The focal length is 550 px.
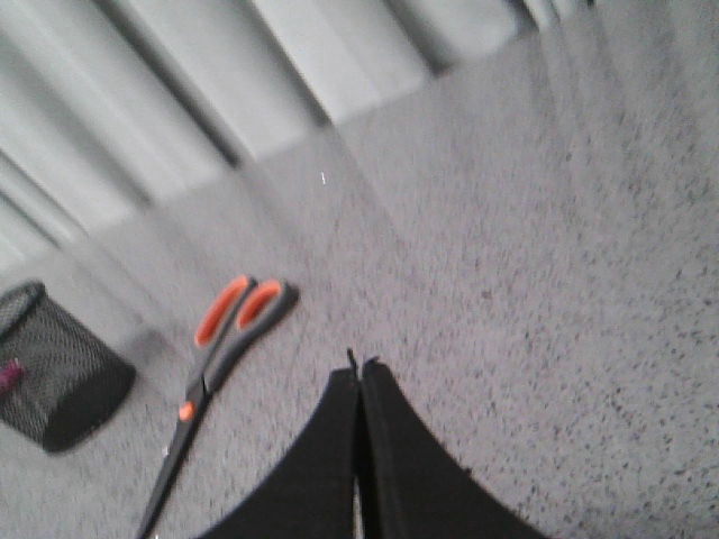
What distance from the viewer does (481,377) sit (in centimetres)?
25.3

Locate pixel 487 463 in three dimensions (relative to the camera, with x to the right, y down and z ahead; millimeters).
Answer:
(49, 82, 221)

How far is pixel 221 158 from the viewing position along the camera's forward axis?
28.29 inches

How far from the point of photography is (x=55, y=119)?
72.1cm

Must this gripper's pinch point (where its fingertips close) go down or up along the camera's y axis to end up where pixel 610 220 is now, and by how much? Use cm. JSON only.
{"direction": "up", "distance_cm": 5.1}

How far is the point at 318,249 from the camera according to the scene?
429 millimetres

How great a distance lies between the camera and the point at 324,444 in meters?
0.08

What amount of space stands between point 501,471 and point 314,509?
169 mm

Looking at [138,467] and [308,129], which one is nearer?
[138,467]

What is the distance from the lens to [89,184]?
76.5cm

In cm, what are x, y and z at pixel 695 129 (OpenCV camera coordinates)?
(18.3, -7.1, 30.6)

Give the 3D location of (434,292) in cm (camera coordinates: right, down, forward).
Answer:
(4.1, 2.0, 31.6)

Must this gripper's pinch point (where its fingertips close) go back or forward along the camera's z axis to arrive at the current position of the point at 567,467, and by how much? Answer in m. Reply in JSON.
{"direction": "forward", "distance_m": 0.086}

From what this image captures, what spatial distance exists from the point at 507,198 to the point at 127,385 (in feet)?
0.99

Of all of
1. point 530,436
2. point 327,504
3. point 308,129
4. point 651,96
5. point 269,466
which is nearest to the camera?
point 327,504

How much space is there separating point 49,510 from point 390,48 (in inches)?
19.82

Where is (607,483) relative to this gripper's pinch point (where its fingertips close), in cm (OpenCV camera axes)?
(8.4, 4.6, 7.5)

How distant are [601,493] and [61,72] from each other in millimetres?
760

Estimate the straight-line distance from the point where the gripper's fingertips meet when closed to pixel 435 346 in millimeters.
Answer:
171

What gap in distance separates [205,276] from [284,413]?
0.23 meters

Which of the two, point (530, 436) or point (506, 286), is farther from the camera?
point (506, 286)

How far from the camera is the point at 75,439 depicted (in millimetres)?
386

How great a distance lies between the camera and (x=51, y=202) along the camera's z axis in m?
0.80

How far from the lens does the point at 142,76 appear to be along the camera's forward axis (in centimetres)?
65.5

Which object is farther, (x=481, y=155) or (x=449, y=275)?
(x=481, y=155)

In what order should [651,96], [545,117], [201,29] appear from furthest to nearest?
[201,29] → [545,117] → [651,96]

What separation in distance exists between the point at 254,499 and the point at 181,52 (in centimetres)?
64.0
